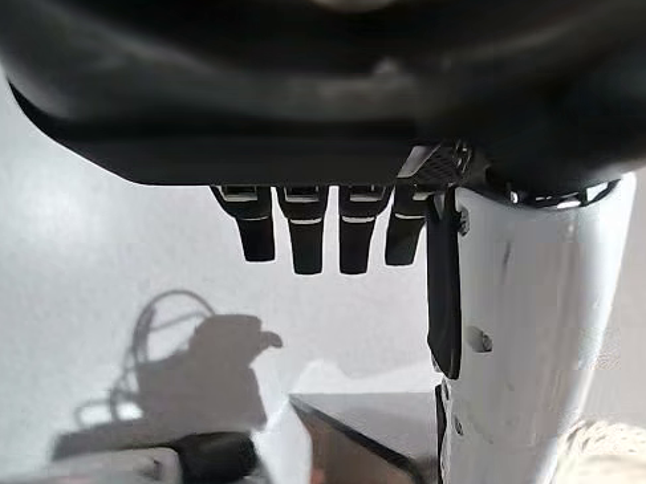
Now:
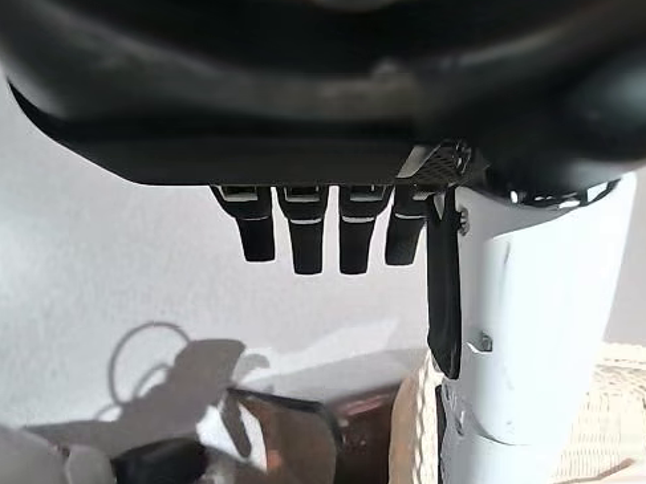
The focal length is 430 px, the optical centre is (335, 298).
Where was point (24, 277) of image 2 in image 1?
[131, 249]
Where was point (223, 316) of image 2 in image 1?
[300, 323]
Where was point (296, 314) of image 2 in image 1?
[370, 337]
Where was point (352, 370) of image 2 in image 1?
[413, 406]
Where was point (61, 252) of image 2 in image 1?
[168, 232]
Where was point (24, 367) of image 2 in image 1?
[114, 334]
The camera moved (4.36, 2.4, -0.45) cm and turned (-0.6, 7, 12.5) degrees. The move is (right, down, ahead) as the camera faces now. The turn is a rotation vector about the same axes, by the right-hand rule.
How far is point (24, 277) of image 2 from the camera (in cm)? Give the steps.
In image 1: (131, 249)
Lens distortion: small
With the camera's turn undone = (131, 249) rotated by (0.6, -7, -12.5) degrees = (56, 295)
Shift in x = 56 - 24 = 32 px
Pixels from centre = 56 - 335 = -279 px
Depth = (focal length * move right - pixels from centre * move ahead) / shift = (430 * 4.36 - (-279) * (-0.45)) / 32 = (1874.8 - 125.55) / 32 = 1749.25 / 32 = 54.7 cm
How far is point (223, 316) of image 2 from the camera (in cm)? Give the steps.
In image 1: (300, 323)
Lens distortion: small
With the camera's turn undone = (300, 323) rotated by (0.6, -7, -12.5) degrees = (253, 332)
Shift in x = 253 - 223 = 30 px
Pixels from centre = 253 - 335 = -82 px
Depth = (focal length * move right - pixels from centre * move ahead) / shift = (430 * 4.36 - (-82) * (-0.45)) / 30 = (1874.8 - 36.9) / 30 = 1837.9 / 30 = 61.3 cm
